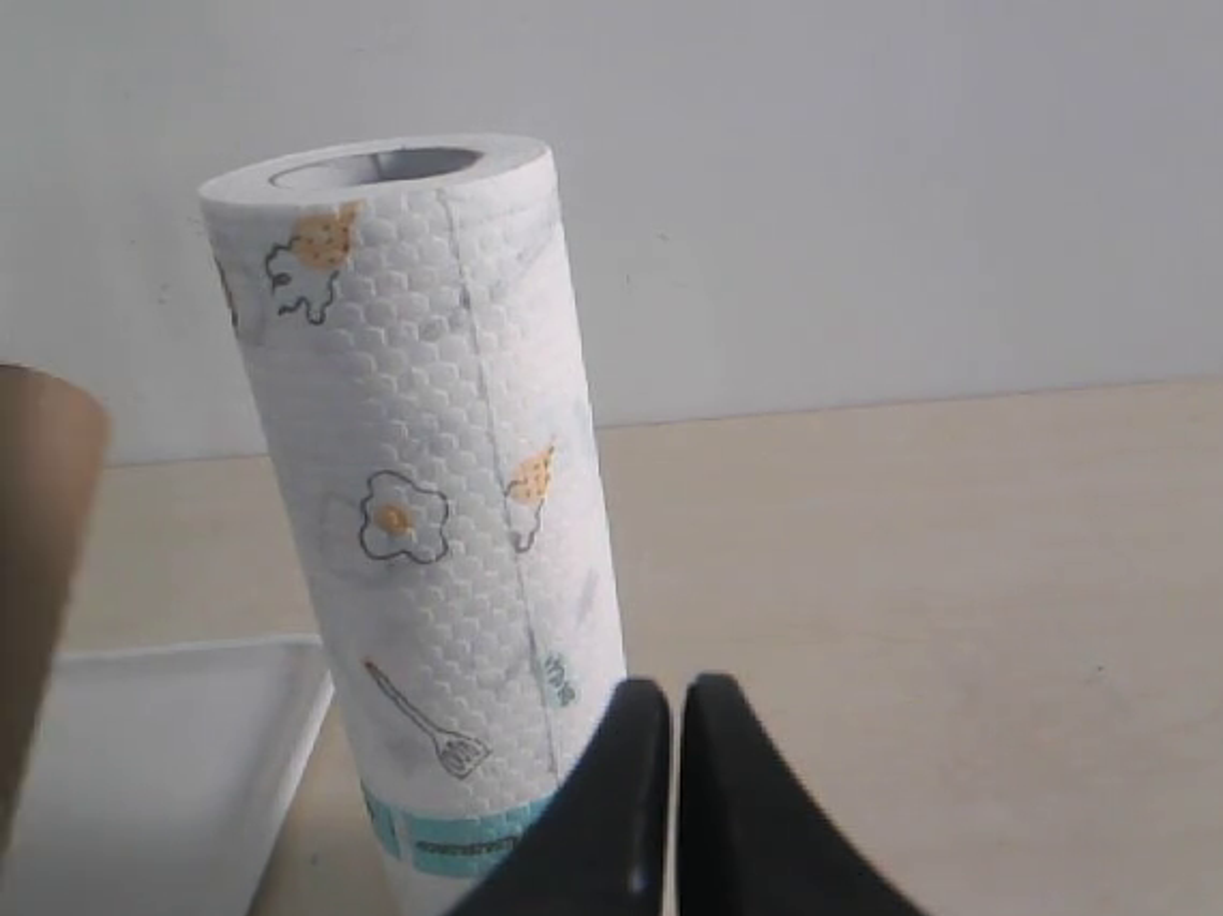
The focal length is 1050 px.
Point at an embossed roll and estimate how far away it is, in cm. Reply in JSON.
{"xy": [398, 279], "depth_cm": 22.2}
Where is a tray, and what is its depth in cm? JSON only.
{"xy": [174, 749], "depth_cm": 44.2}
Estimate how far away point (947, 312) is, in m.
0.678
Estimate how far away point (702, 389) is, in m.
0.702
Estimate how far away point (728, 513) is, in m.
0.592
